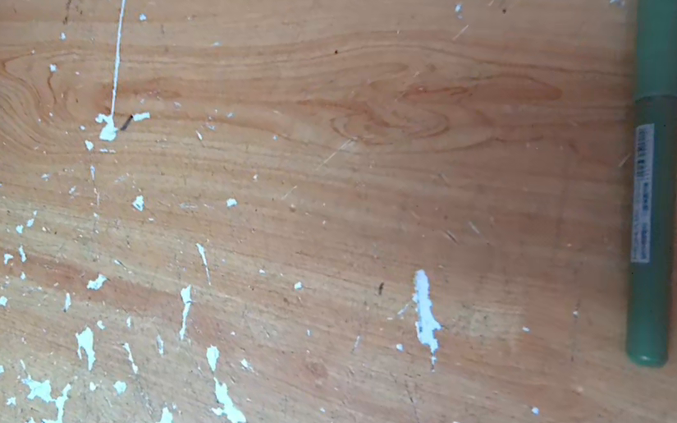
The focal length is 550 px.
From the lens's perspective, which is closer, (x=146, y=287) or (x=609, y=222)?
(x=609, y=222)

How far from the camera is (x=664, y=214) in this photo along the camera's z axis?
8.56 inches

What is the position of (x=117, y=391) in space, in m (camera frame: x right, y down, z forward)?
(-0.106, 0.082, 0.252)

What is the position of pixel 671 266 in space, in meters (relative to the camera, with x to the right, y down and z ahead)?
(0.100, 0.016, 0.217)

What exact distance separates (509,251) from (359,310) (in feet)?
0.191

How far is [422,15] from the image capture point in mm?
253

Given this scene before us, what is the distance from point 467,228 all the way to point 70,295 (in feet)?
0.623

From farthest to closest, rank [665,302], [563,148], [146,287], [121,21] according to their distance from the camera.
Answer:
1. [121,21]
2. [146,287]
3. [563,148]
4. [665,302]

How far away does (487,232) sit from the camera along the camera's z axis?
0.772ft

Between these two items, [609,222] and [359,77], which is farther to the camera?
[359,77]

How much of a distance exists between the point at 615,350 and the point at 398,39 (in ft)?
0.435

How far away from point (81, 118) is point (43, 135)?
1.09 inches

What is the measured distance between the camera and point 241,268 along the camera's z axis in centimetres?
25.0

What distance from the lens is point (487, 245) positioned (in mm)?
235

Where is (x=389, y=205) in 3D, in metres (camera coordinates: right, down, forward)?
(0.018, -0.003, 0.243)

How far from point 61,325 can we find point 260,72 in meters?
0.158

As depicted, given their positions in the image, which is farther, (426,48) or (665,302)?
(426,48)

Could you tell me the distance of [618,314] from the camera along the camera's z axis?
0.736 ft

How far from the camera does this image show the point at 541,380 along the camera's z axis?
8.84 inches

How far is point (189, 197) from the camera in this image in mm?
260

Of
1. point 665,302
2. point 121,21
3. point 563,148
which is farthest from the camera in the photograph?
point 121,21

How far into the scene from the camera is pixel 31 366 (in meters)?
0.263

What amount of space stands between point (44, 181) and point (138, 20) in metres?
0.098
